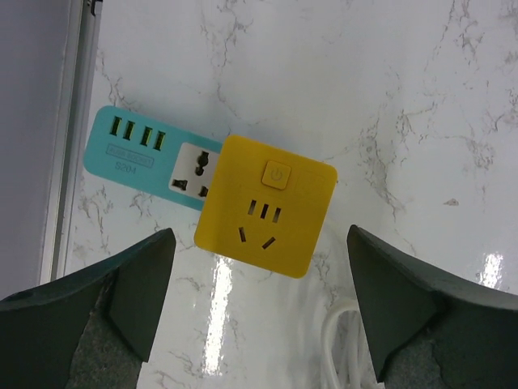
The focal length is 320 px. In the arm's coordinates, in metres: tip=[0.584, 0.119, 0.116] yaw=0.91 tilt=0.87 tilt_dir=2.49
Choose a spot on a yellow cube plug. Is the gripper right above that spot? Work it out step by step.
Yellow cube plug: pixel (265, 205)
Where the gripper would land: (260, 233)
Offset right in the image ≈ 0.002 m
Offset up in the image ≈ 0.013 m
Image right, in the arm's axes = (cos(yaw), sin(yaw)) = (cos(0.91), sin(0.91)) = (0.614, 0.790)
Image up, in the arm's axes = (-sin(yaw), cos(yaw)) = (-0.790, 0.614)
Move = offset right · image right + offset up · image up = 0.002 · (0.614, 0.790) + 0.013 · (-0.790, 0.614) = (-0.009, 0.010) m
Target = tip + move = (0.584, 0.119) + (-0.009, 0.010) = (0.575, 0.129) m
Distance to move = √((-0.009)² + 0.010²) = 0.013 m
Lined up (within 0.02 m)? 0.013 < 0.02, so yes
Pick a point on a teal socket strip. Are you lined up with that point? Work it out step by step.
Teal socket strip: pixel (133, 150)
Where the gripper would land: (260, 233)
Offset right in the image ≈ -0.084 m
Offset up in the image ≈ 0.048 m
Image right, in the arm's axes = (cos(yaw), sin(yaw)) = (cos(0.91), sin(0.91)) = (0.614, 0.790)
Image up, in the arm's axes = (-sin(yaw), cos(yaw)) = (-0.790, 0.614)
Move = offset right · image right + offset up · image up = -0.084 · (0.614, 0.790) + 0.048 · (-0.790, 0.614) = (-0.089, -0.037) m
Target = tip + move = (0.584, 0.119) + (-0.089, -0.037) = (0.495, 0.082) m
Distance to move = √((-0.089)² + (-0.037)²) = 0.096 m
Lined up (within 0.02 m)? 0.096 ≥ 0.02, so no
